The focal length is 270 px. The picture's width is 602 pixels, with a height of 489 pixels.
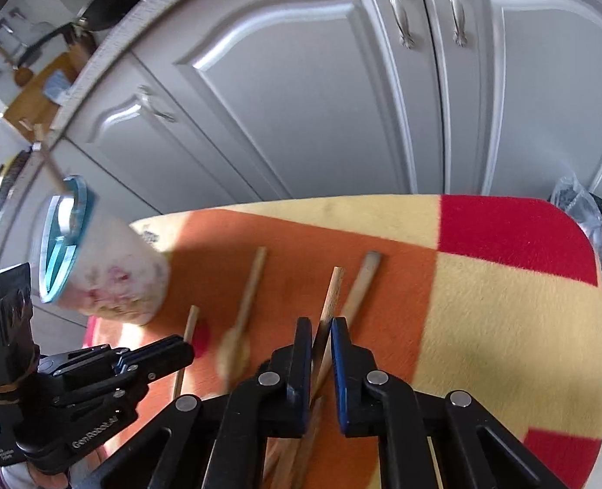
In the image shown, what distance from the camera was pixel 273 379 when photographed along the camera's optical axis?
76 millimetres

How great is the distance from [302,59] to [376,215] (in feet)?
0.917

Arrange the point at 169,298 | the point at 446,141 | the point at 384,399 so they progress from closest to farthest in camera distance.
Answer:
the point at 384,399 → the point at 169,298 → the point at 446,141

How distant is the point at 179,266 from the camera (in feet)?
0.855

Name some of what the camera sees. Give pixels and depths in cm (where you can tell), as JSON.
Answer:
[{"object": "blanket", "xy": [508, 298], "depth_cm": 12.4}, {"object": "darker wooden chopstick", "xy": [332, 293]}]

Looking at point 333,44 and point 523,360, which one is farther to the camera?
point 333,44

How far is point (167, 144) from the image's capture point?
1.745 feet

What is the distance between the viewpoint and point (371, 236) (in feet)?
0.605

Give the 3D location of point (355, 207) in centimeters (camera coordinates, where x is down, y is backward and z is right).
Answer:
(-2.9, -20.1, 4.1)

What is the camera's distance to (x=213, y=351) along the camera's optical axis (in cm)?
19.5

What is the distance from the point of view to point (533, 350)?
10.2cm

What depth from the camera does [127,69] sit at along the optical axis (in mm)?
333

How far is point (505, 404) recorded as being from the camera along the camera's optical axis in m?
0.097

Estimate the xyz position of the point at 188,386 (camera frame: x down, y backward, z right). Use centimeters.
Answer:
(11.8, -18.9, -9.7)

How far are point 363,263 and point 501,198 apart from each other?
0.380 ft

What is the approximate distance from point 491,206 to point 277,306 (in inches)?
6.76

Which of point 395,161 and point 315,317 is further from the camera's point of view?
point 395,161

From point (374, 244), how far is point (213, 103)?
0.405 metres
